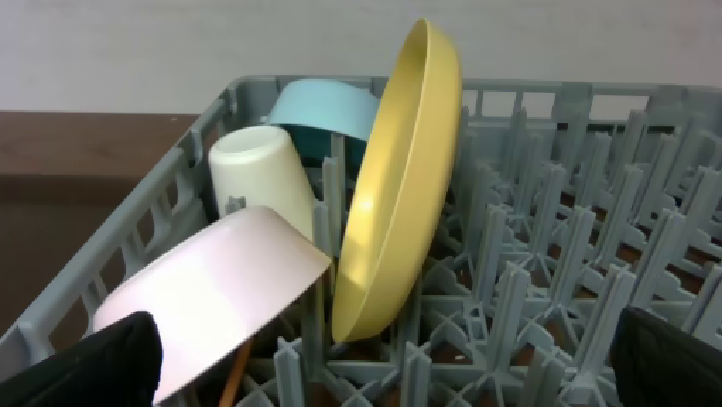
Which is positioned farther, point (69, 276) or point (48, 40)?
point (48, 40)

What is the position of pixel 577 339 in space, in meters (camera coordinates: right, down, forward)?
(0.134, 0.084, 0.281)

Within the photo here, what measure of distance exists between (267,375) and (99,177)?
1.030 ft

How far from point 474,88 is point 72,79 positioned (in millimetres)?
524

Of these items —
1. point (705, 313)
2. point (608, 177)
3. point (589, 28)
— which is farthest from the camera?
point (589, 28)

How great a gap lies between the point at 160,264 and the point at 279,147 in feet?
0.422

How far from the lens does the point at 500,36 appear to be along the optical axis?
0.549 metres

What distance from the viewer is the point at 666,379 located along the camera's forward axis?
7.8 cm

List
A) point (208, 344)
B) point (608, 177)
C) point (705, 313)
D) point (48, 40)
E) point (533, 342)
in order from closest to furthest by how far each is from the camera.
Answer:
point (208, 344)
point (705, 313)
point (533, 342)
point (608, 177)
point (48, 40)

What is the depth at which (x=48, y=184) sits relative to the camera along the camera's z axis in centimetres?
46.0

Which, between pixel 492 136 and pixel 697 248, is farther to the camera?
pixel 492 136

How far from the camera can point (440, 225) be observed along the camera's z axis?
1.260ft

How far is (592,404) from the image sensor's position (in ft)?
0.829

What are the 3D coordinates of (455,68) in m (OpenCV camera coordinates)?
(0.041, -0.059, 0.197)

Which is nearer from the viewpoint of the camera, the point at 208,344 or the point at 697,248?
the point at 208,344

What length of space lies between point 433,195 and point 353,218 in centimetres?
16.4

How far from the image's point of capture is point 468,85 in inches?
18.01

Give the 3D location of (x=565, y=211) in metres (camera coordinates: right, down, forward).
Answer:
(0.183, 0.007, 0.403)

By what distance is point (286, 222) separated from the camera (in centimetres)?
24.0

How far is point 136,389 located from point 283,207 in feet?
0.726

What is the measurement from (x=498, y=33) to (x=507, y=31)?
0.012 m

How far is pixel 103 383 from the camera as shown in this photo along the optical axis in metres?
0.080

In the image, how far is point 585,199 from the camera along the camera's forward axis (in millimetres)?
411
